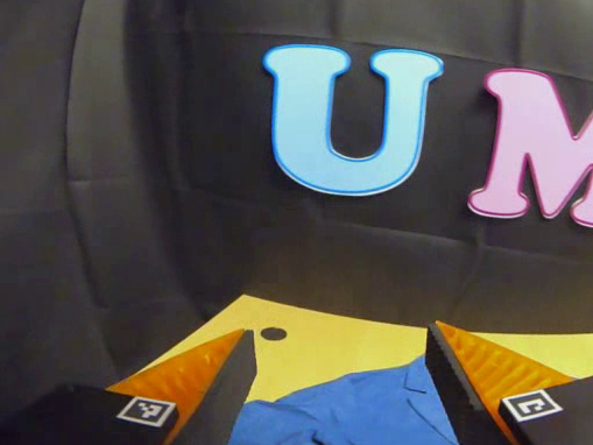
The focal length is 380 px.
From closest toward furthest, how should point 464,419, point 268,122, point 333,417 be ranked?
point 464,419 → point 333,417 → point 268,122

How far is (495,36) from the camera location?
495 mm

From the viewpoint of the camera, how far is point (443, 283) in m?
0.68

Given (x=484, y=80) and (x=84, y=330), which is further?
(x=84, y=330)

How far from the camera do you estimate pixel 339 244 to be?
2.329 ft

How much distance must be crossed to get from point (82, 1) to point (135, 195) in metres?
0.52

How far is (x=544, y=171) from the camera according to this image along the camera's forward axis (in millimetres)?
541

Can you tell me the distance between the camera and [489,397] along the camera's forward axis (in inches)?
3.32

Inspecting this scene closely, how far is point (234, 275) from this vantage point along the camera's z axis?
804mm

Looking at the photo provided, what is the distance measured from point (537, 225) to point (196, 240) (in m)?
0.70

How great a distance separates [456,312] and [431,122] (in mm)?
435

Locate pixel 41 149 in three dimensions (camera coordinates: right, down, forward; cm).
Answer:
(-52.3, -14.2, 61.6)

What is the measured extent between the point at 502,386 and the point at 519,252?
64.2 centimetres

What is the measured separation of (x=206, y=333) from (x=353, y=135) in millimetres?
515

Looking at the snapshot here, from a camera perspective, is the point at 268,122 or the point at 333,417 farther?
the point at 268,122

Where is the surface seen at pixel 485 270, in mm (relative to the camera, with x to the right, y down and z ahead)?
(359, 117, 651)

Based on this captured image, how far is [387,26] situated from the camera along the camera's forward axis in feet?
1.77

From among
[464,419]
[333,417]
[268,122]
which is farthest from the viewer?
[268,122]

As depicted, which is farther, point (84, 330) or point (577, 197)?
point (84, 330)

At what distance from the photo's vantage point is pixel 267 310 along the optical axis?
79.3 centimetres

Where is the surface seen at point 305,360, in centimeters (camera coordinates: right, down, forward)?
(1.1, 28.7, 63.9)

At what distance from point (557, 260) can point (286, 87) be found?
649 millimetres

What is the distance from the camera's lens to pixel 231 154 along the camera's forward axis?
27.67 inches
